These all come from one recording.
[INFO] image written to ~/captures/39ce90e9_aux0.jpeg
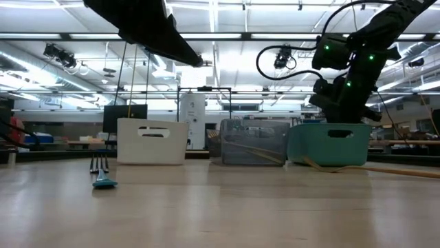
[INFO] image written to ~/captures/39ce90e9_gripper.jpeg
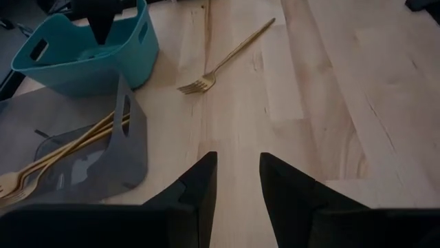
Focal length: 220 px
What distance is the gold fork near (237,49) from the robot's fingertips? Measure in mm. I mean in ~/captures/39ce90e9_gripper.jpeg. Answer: 284
